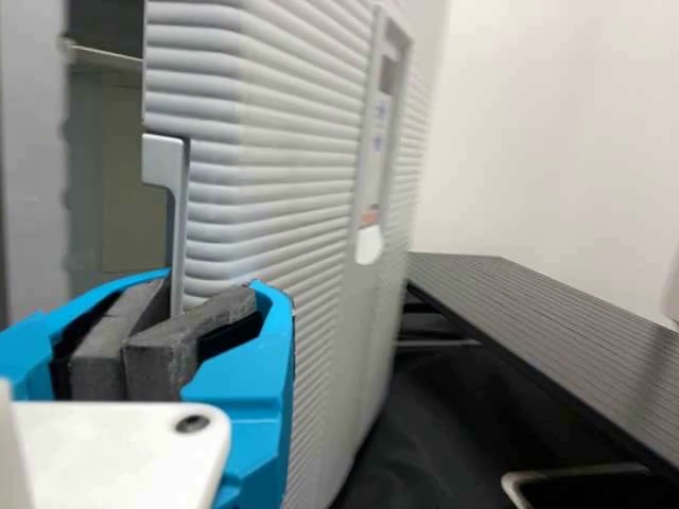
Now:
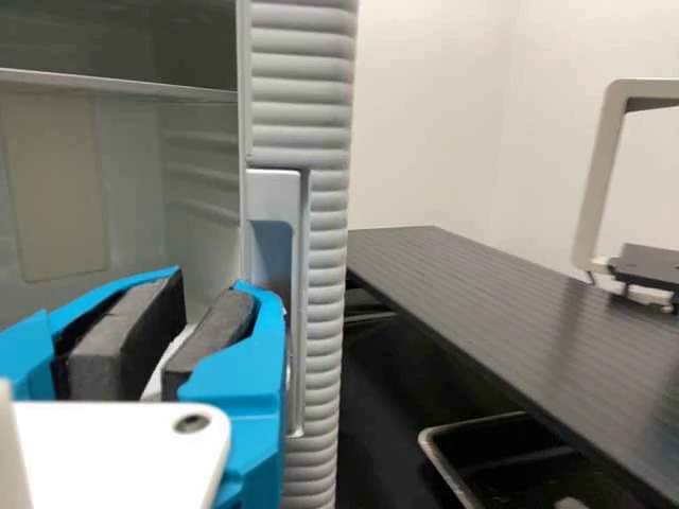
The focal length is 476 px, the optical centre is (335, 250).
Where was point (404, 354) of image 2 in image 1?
[470, 387]
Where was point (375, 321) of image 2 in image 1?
[435, 348]
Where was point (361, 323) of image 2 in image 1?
[425, 350]
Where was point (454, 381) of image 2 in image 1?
[526, 422]
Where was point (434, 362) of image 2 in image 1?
[502, 398]
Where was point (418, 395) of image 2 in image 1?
[489, 432]
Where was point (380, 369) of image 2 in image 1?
[446, 400]
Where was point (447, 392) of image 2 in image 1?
[519, 433]
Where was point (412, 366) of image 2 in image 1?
[479, 400]
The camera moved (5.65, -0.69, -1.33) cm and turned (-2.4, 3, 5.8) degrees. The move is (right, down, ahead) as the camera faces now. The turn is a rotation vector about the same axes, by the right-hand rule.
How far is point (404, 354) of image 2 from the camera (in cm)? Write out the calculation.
Match in image 1: (470, 387)
Lens distortion: small
With the camera's turn undone = (470, 387) rotated by (2.4, -3, -5.8) degrees = (454, 351)
Parallax in x = 454 − 404 = 50 px
Pixels from centre = 454 − 335 = 119 px
Depth = (focal length × move right − pixels from centre × move ahead) ÷ parallax = (476 × 5.65 − 119 × (-1.33)) ÷ 50 = (2689.4 − (-158.27)) ÷ 50 = 2847.67 ÷ 50 = 57.0 cm
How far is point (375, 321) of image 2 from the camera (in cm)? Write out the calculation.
Match in image 1: (435, 348)
Lens distortion: small
With the camera's turn undone = (435, 348) rotated by (2.4, -3, -5.8) degrees = (417, 317)
Parallax in x = 417 − 375 = 42 px
Pixels from centre = 417 − 335 = 82 px
Depth = (focal length × move right − pixels from centre × move ahead) ÷ parallax = (476 × 5.65 − 82 × (-1.33)) ÷ 42 = (2689.4 − (-109.06)) ÷ 42 = 2798.46 ÷ 42 = 66.6 cm
